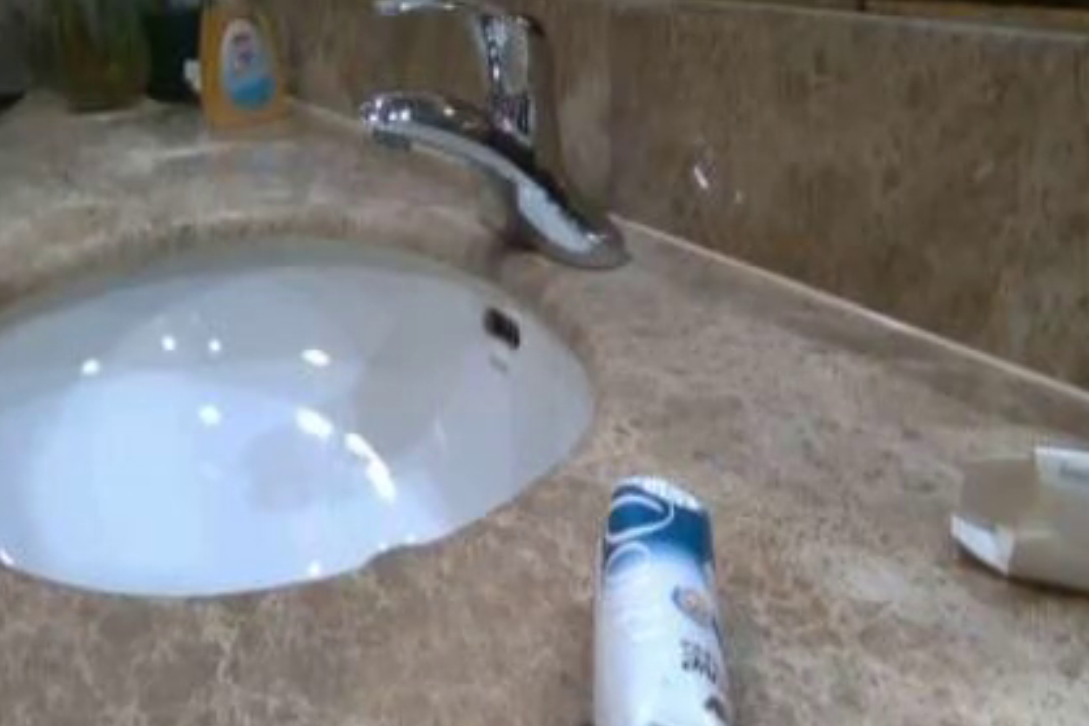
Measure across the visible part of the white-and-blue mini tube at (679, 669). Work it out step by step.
Actual span ≈ 3.5 cm
Edge pixels: (594, 669), (727, 669)
Apparent span = 727 - 594 = 133 px
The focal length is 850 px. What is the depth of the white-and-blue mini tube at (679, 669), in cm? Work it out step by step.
Depth = focal length · actual span / apparent span = 850 · 3.5 / 133 = 22.4 cm
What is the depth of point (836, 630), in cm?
27.8
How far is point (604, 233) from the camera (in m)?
0.561
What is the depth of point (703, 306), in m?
0.495
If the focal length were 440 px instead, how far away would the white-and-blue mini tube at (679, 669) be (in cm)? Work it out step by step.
Depth = focal length · actual span / apparent span = 440 · 3.5 / 133 = 11.6 cm
